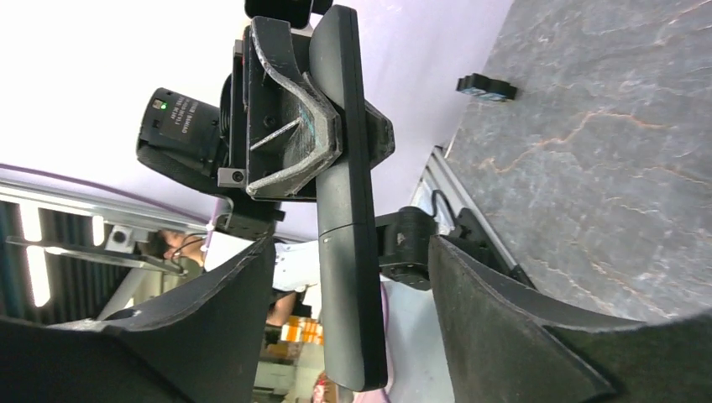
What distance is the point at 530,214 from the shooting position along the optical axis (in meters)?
0.41

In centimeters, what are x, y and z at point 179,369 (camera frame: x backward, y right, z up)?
(-6.8, -3.3, -3.2)

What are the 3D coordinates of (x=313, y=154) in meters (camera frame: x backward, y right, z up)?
(-0.138, -0.015, 0.018)

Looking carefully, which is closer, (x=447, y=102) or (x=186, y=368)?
(x=186, y=368)

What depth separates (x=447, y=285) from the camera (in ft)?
0.39

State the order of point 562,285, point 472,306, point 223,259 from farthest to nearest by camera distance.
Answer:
point 223,259, point 562,285, point 472,306

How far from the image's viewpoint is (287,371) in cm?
504.7

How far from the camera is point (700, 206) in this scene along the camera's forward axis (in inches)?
9.66

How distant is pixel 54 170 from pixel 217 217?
578 millimetres

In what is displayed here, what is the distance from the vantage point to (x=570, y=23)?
0.41 meters

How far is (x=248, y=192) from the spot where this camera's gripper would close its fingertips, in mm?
68

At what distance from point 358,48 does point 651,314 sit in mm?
281

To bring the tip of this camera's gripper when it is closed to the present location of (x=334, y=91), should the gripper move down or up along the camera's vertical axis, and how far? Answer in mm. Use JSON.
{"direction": "up", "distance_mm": 61}

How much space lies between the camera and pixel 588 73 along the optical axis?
14.54 inches

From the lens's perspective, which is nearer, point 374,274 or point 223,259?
point 374,274

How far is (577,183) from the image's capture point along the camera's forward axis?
353 millimetres

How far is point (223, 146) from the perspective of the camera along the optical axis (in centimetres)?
27.2

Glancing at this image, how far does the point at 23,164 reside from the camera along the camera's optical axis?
68.6 centimetres

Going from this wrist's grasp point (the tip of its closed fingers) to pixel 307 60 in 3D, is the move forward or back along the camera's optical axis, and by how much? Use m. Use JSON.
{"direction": "forward", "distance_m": 0.055}

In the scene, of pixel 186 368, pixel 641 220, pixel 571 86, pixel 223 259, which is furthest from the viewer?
pixel 223 259

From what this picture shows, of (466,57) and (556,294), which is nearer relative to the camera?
(556,294)

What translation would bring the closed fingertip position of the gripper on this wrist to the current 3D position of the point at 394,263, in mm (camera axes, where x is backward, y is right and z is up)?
(-257, 46, -51)

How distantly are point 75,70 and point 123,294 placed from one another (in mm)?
4347

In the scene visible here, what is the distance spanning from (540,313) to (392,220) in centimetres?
35.9

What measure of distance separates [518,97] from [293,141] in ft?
1.35

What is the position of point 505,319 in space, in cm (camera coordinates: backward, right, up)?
(-7.4, 3.1, -2.4)

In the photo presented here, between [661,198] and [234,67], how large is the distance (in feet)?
1.04
